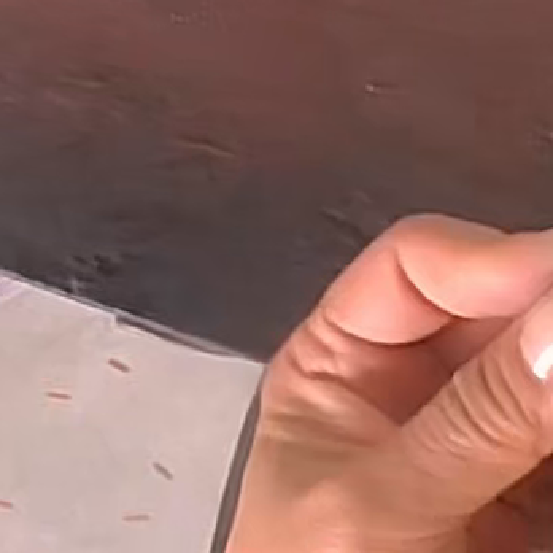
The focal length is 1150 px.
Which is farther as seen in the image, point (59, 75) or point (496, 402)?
point (59, 75)

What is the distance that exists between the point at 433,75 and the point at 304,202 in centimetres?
4.9

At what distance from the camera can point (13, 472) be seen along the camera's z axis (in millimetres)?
1071

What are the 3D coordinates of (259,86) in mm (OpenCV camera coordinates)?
(-5, -52, 313)

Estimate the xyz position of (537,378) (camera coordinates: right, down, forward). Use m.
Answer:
(0.045, 0.017, 0.196)

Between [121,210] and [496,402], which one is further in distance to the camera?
[121,210]

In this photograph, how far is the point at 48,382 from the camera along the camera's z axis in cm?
106.2

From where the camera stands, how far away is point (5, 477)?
3.519ft

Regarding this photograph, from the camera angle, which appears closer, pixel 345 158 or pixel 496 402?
pixel 496 402

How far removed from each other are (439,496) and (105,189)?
0.496 feet

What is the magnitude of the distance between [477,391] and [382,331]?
0.04 m

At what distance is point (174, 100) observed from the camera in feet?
1.04

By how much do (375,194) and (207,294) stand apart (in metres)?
0.05

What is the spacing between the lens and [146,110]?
318mm

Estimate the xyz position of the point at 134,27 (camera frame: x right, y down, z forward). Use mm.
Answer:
(-40, -70, 320)

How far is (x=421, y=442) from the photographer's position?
204mm

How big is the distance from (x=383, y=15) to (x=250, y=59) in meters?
0.04

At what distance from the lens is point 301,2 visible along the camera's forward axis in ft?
1.03

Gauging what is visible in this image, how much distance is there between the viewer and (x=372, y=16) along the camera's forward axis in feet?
1.01

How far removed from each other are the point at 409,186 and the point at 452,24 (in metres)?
0.05

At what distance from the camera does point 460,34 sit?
305 millimetres
